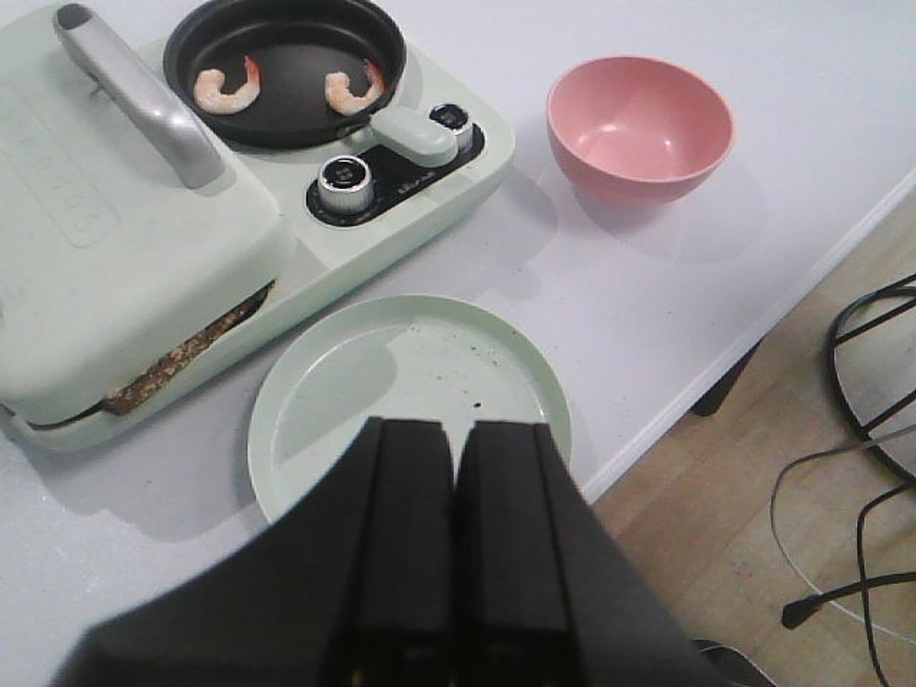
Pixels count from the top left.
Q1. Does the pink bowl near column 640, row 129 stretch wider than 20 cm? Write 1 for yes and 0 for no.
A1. 0

